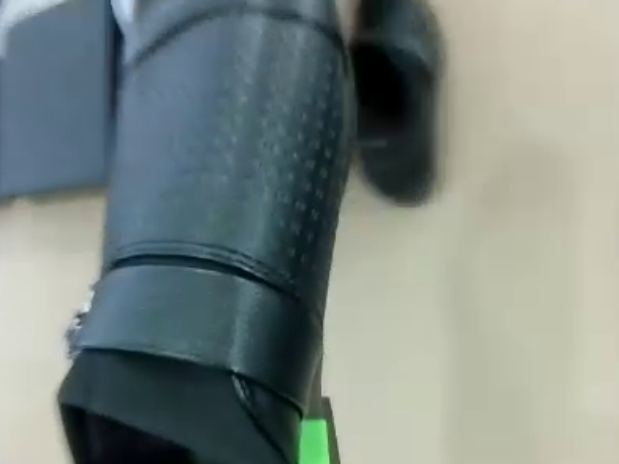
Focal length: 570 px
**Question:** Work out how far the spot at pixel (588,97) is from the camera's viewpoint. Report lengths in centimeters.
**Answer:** Roughly 47.8 centimeters from the viewpoint.

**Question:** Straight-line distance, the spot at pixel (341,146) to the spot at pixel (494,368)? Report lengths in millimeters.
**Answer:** approx 362 millimeters

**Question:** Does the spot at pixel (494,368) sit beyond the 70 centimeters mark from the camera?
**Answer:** No

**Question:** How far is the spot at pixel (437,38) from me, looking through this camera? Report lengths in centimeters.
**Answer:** 52.5 centimeters.

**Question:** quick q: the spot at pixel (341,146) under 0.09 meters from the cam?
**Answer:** No

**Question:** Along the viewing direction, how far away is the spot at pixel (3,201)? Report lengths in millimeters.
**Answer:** It's about 765 millimeters away.

